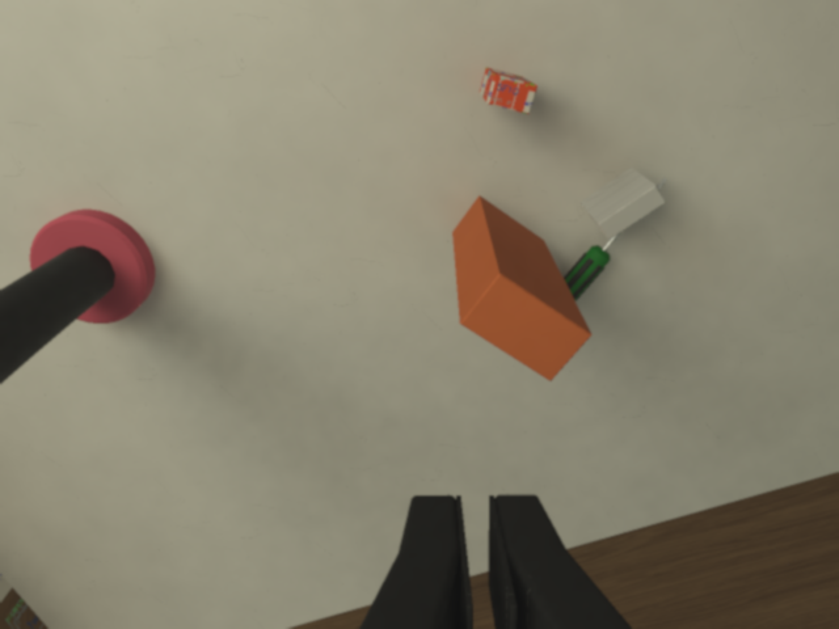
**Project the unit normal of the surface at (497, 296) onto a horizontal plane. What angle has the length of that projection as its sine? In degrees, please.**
0 degrees

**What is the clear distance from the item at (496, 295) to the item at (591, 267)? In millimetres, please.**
29 millimetres

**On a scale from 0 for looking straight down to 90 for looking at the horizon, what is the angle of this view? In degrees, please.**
24 degrees

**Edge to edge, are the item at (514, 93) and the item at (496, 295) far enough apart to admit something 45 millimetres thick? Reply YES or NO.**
YES

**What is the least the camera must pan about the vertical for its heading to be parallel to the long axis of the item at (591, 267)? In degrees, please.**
32 degrees

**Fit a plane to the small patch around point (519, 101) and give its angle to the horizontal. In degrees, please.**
0 degrees

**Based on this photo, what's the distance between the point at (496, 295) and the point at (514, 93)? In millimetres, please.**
130 millimetres

